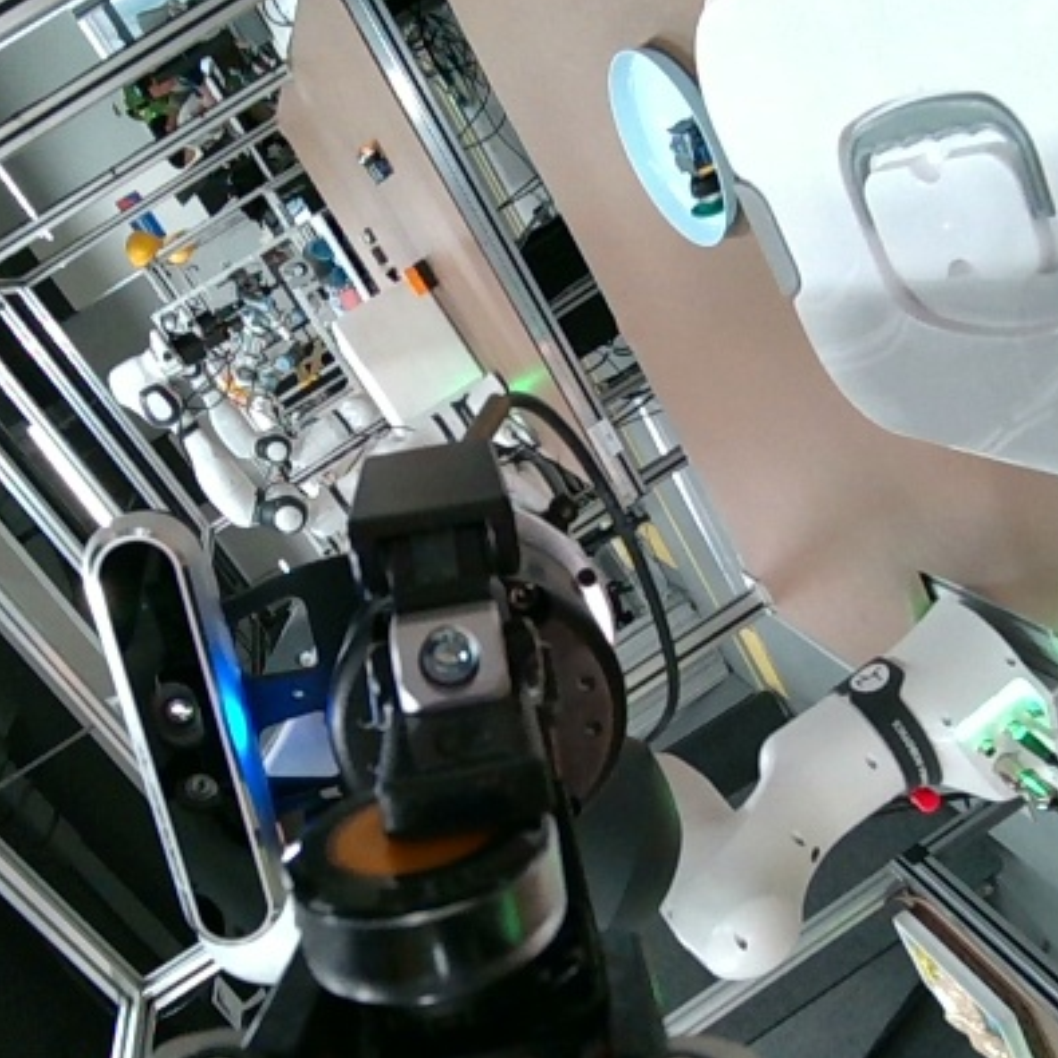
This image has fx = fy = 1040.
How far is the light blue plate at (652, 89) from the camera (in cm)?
87.8
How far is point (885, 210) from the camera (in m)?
0.430
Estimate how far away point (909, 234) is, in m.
0.426
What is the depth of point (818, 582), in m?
1.347
